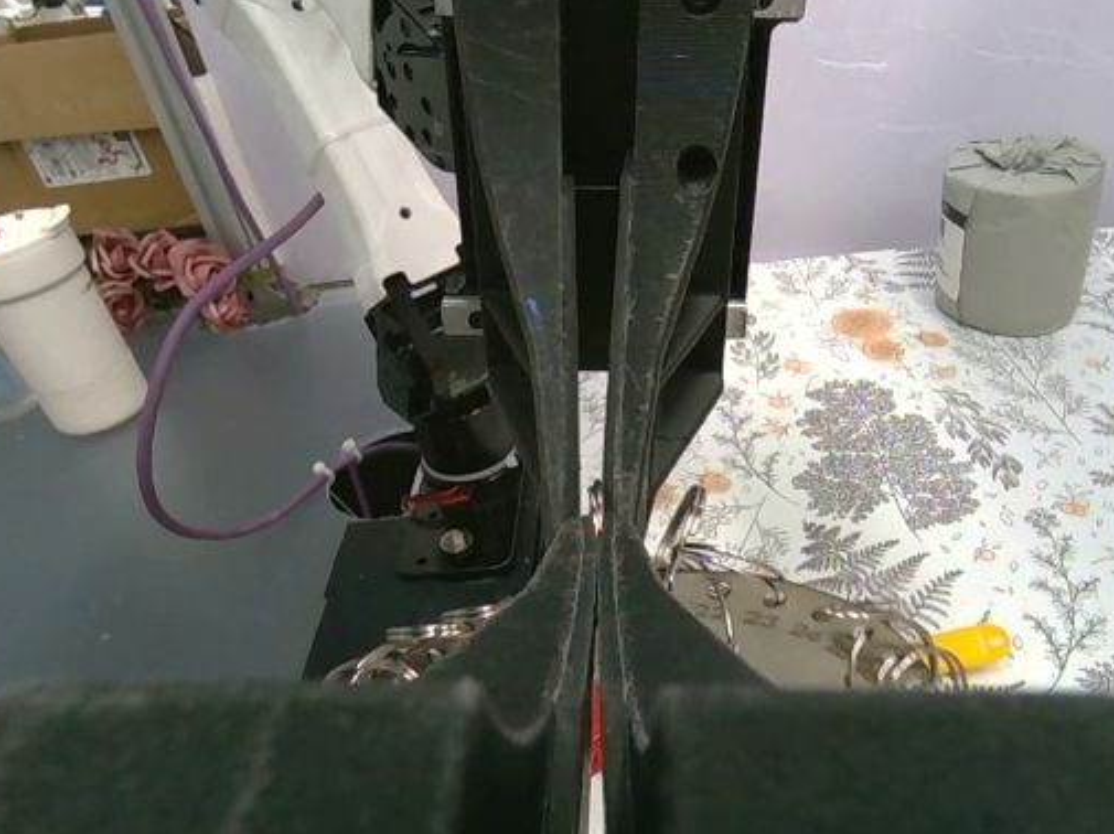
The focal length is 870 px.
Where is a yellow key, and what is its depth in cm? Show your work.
Position in the image: (982, 647)
Edge pixels: (951, 652), (1010, 640)
Apparent span = sqrt((1010 - 951)^2 + (652 - 640)^2) = 60 px
Actual span ≈ 2.7 cm
Distance from the camera = focal length * actual span / apparent span = 870 * 2.7 / 60 = 39.1 cm
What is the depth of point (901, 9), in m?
0.70
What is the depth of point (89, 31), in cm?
80.8
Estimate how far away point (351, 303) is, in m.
0.81
